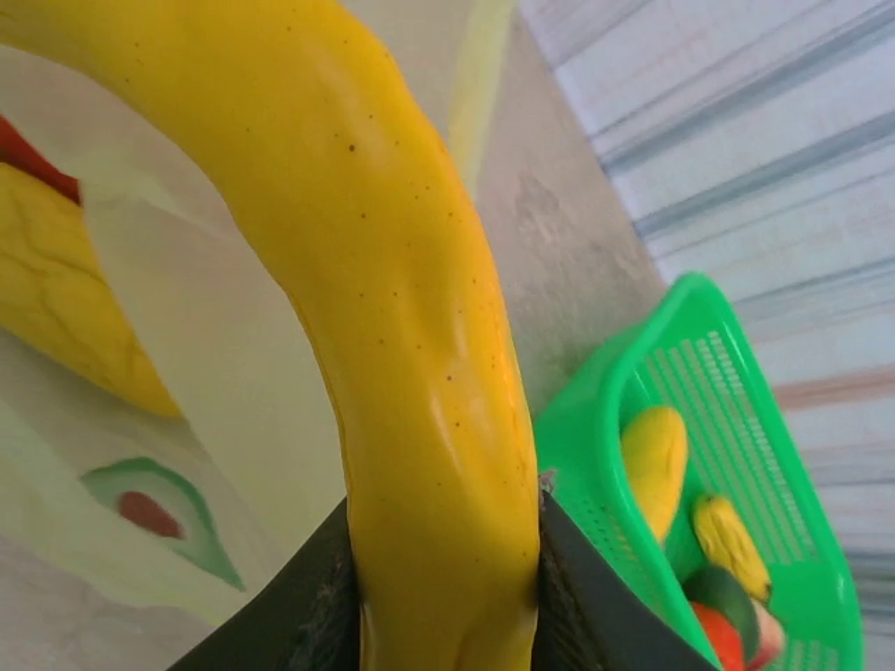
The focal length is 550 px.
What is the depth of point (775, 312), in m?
0.622
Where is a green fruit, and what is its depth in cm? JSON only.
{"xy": [713, 587], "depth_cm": 43.1}
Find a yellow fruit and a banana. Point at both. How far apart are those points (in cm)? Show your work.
Yellow fruit: at (653, 439), depth: about 42.3 cm
Banana: at (294, 108), depth: about 6.5 cm
Difference across the image: about 21.0 cm
Depth difference = 42.3 - 6.5 = 35.8 cm
Distance = sqrt(difference across the image^2 + depth difference^2) = sqrt(21.0^2 + 35.8^2) = 41.5 cm
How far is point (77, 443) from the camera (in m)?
0.216
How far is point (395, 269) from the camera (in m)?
0.069
